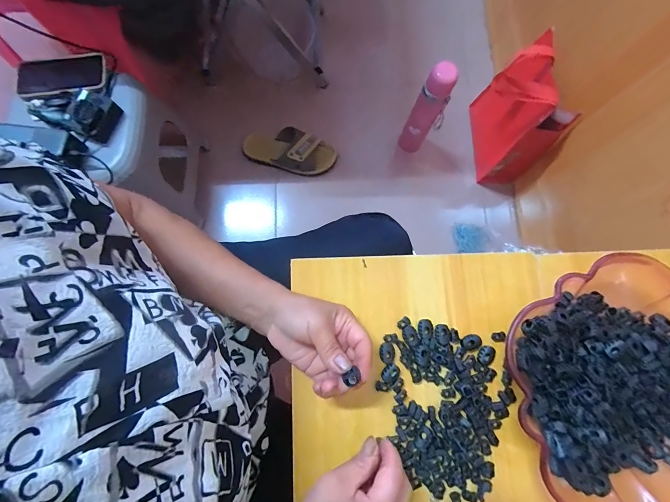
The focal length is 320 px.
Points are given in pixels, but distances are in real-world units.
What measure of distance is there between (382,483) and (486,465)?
15.1 cm

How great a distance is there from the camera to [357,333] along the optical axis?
32.5 cm

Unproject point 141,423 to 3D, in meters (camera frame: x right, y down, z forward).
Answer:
(-0.113, 0.101, 0.189)

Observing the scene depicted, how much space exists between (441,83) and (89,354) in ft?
2.492

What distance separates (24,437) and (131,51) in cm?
87.3

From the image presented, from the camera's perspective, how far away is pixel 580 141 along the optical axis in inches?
27.31

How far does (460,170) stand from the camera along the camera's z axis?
3.119 ft

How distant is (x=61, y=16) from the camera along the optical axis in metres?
0.642

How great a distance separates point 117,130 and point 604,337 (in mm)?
828

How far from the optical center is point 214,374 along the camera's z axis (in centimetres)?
24.4

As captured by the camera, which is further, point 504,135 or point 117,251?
point 504,135

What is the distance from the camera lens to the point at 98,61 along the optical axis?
2.124ft

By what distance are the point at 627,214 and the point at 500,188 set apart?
398 mm

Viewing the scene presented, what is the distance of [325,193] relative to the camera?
932 millimetres

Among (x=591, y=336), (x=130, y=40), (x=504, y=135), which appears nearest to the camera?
(x=591, y=336)

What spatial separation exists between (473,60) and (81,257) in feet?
4.492

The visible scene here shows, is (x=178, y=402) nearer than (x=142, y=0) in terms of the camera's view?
Yes

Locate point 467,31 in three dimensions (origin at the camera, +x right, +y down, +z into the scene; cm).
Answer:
(47.5, -79.0, 115.9)

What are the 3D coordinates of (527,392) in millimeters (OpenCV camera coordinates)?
(184, 135, 307)

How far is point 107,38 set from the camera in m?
0.694

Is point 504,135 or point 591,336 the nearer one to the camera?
point 591,336

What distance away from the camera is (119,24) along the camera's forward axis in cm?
65.9

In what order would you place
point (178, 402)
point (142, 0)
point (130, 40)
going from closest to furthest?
point (178, 402), point (142, 0), point (130, 40)
